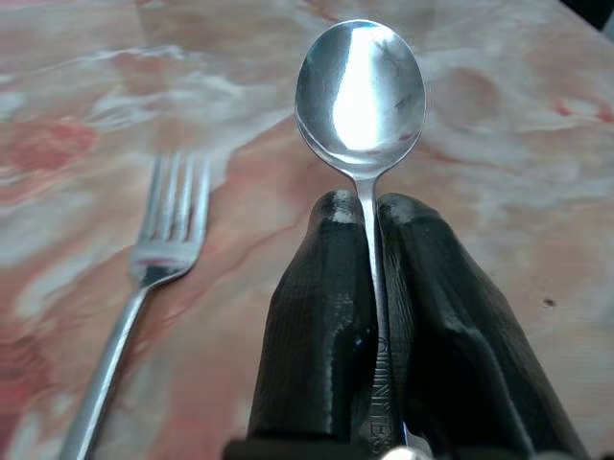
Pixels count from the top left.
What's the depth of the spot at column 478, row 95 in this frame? I'd say 213 mm.
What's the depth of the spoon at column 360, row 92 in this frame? I'd say 122 mm.
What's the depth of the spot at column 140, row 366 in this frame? I'd say 110 mm.
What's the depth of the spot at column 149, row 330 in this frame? I'd say 119 mm.
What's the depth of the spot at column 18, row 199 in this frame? I'd say 149 mm.
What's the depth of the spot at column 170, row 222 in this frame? I'd say 144 mm.
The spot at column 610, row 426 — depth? I'd estimate 98 mm.
